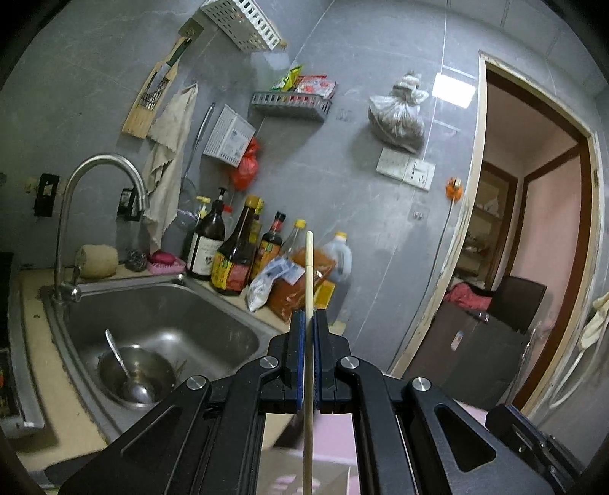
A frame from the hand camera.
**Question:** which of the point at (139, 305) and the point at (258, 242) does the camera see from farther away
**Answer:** The point at (258, 242)

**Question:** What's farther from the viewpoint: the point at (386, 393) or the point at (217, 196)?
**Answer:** The point at (217, 196)

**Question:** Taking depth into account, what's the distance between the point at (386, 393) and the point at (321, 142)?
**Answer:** About 29.9 inches

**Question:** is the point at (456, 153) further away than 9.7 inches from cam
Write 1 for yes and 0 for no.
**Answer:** 1

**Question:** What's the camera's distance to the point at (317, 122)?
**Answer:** About 27.5 inches

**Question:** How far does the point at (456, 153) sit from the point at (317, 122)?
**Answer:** About 18.6 inches

